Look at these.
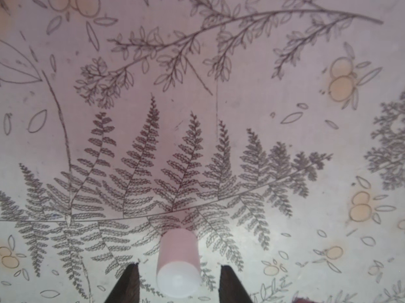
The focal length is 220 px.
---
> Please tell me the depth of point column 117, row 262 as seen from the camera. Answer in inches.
4.6
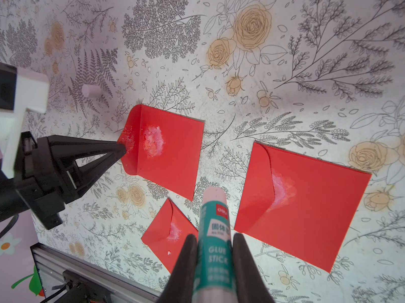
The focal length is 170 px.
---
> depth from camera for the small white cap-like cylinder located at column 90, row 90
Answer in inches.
11.5
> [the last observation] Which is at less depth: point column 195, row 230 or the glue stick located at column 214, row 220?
glue stick located at column 214, row 220
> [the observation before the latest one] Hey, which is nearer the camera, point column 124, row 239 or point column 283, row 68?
point column 283, row 68
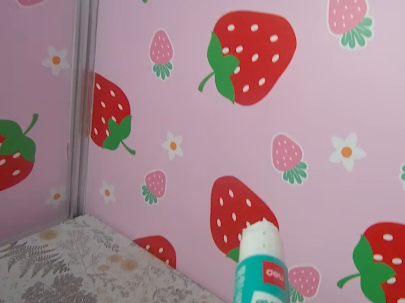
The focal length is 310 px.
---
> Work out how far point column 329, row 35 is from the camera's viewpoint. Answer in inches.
19.4
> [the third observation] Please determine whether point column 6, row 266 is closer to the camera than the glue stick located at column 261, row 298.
no
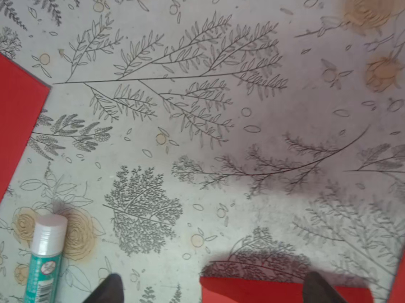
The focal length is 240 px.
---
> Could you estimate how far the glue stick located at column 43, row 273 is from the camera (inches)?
7.2
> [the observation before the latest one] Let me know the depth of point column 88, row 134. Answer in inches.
34.6
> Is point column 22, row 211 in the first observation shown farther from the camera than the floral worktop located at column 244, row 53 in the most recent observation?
no
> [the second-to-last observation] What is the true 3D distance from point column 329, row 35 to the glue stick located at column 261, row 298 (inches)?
19.9
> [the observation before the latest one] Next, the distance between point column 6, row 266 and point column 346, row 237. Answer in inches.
26.9
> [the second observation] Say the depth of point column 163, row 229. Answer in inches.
11.4
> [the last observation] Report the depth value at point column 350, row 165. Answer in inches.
5.8
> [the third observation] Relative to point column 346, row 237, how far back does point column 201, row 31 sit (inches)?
4.5
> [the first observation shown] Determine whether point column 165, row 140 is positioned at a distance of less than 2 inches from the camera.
no
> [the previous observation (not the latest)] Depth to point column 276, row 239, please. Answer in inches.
4.0
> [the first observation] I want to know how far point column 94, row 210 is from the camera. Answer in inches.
4.1
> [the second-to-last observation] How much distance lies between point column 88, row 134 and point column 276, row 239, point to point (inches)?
33.0
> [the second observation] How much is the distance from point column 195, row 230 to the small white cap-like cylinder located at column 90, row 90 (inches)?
10.7
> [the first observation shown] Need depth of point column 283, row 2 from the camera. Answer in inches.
3.2
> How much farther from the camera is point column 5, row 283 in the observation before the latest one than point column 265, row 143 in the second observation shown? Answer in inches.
19.2
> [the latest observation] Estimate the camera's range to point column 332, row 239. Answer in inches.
5.9
